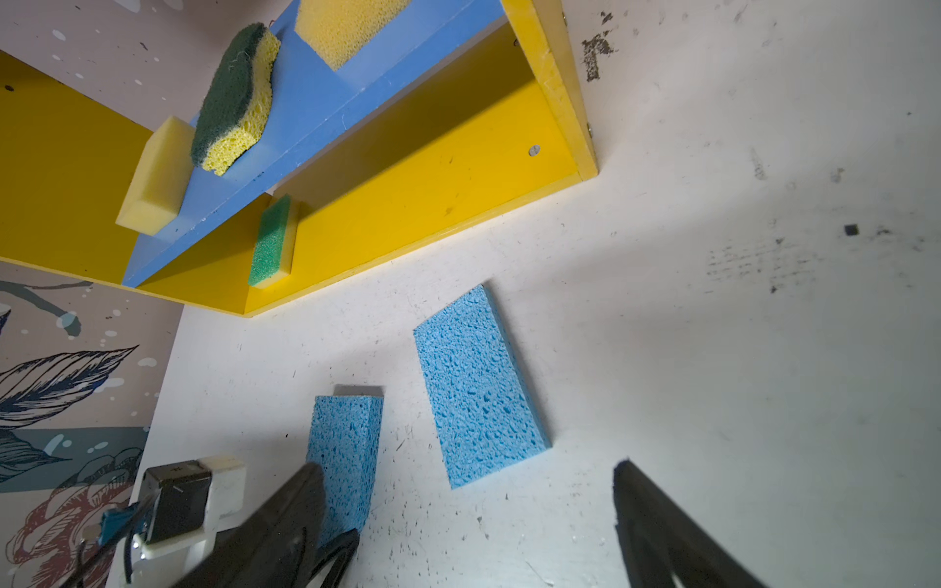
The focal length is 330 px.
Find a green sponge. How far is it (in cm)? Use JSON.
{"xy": [272, 258], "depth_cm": 43.5}
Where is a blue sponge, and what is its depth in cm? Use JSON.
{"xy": [491, 433], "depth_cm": 22.2}
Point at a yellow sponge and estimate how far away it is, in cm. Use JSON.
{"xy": [152, 205], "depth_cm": 30.9}
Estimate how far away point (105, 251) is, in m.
0.373
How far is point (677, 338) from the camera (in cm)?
19.1
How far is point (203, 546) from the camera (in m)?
0.197
